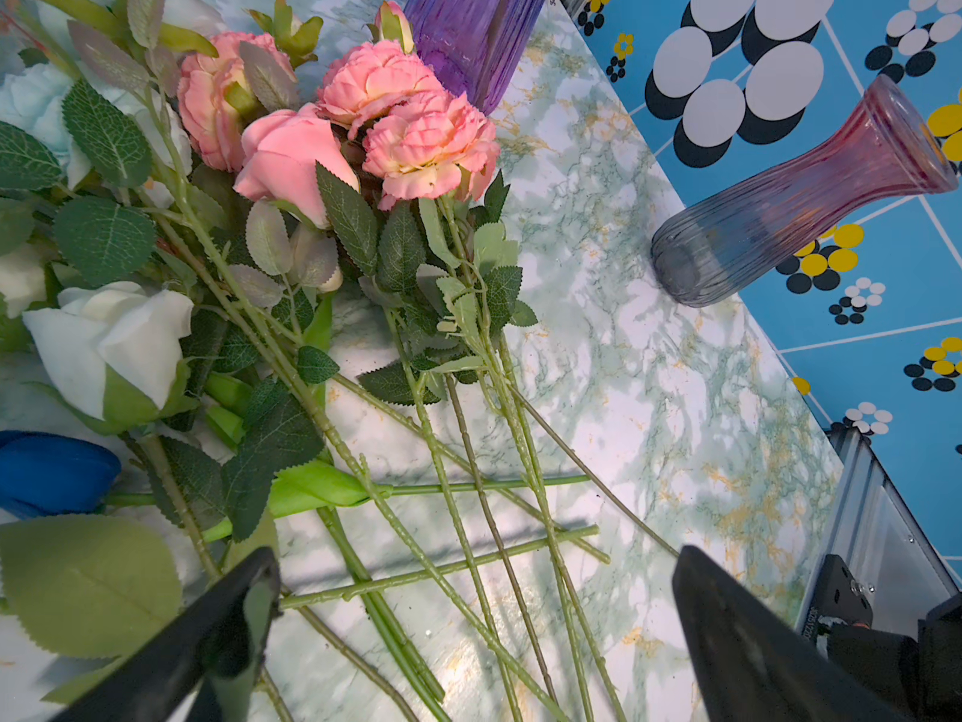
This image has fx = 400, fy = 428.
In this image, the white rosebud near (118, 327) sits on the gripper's left.
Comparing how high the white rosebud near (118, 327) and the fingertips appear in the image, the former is higher.
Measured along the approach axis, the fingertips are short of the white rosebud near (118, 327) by 9 cm.
